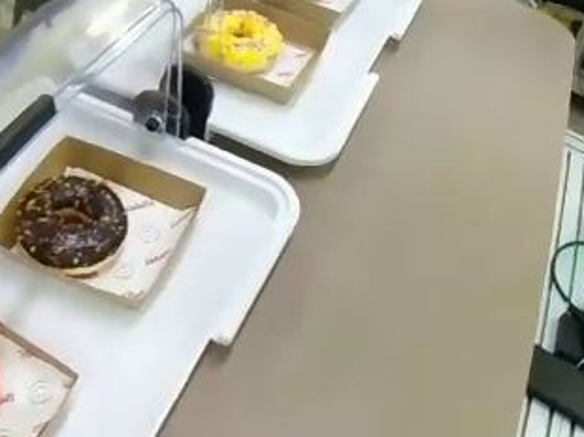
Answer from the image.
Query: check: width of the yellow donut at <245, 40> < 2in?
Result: No.
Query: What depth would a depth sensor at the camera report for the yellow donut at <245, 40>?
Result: Approx. 28.1in.
